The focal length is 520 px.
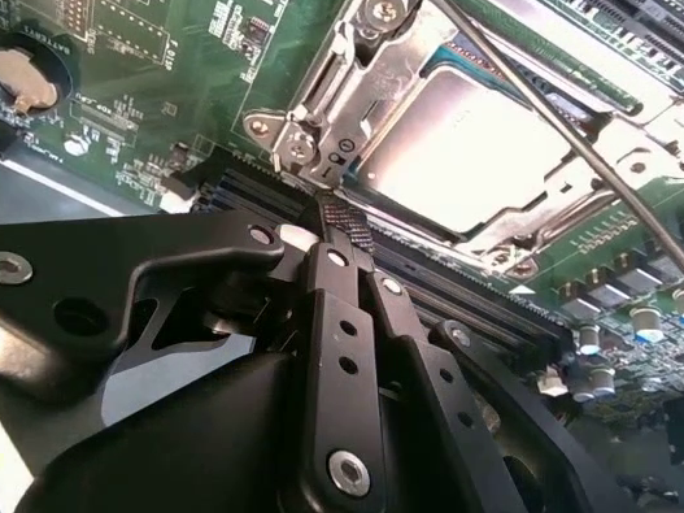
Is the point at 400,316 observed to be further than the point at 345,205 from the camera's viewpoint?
No

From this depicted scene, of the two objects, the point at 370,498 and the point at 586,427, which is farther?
the point at 586,427

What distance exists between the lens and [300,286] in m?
0.111

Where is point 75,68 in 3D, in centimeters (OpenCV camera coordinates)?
(-7.6, -5.4, 14.1)

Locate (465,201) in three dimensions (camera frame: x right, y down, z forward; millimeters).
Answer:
(33, -15, 142)

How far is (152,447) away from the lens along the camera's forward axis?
2.37 inches

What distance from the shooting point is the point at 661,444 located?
8.49 inches

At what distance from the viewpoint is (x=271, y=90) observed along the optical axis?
0.134 metres

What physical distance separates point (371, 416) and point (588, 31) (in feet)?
0.287

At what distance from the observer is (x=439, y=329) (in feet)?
0.401

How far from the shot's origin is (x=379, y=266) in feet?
0.577

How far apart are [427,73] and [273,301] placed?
0.199 feet

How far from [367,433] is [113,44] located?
12.0 cm

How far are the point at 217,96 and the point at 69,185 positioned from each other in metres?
0.075

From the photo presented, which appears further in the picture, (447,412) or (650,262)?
(650,262)

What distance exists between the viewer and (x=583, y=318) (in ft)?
0.600

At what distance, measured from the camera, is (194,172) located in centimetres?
14.7
